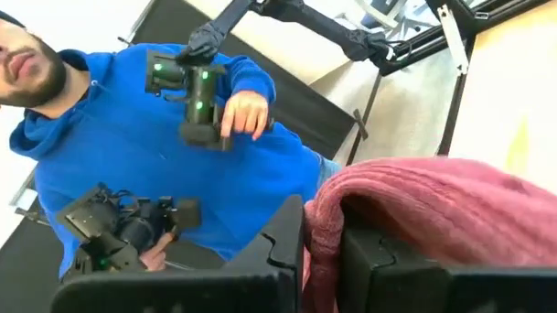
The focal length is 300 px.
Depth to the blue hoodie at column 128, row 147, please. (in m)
0.605

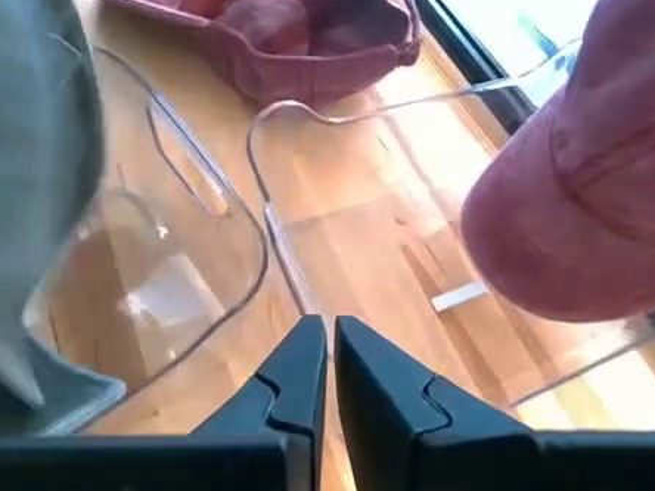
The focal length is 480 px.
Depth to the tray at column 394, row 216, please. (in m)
0.348

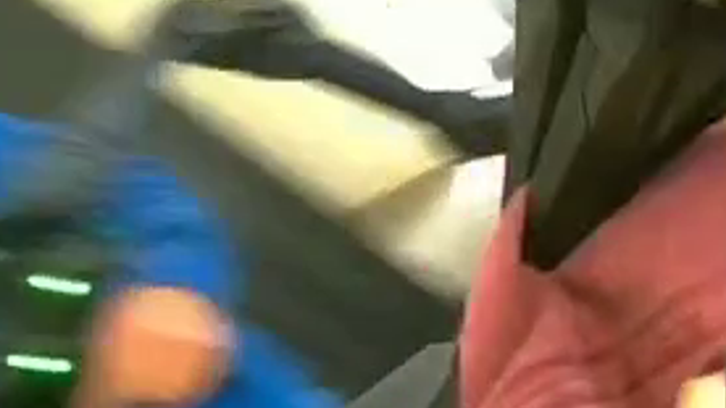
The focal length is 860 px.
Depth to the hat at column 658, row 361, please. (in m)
0.173

